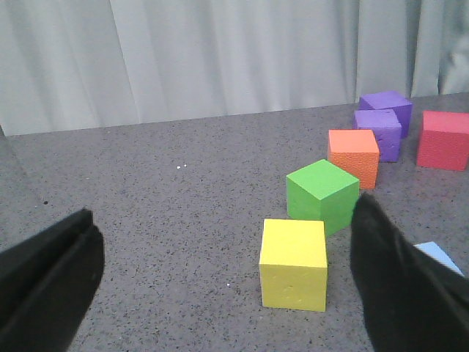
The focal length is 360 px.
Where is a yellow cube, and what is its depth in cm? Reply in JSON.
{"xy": [294, 257], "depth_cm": 32.6}
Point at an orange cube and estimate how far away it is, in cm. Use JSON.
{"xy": [352, 148], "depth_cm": 47.2}
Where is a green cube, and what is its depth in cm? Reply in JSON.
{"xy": [321, 190], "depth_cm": 40.3}
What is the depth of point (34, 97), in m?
0.73
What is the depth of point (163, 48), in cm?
67.7
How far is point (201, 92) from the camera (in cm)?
72.2
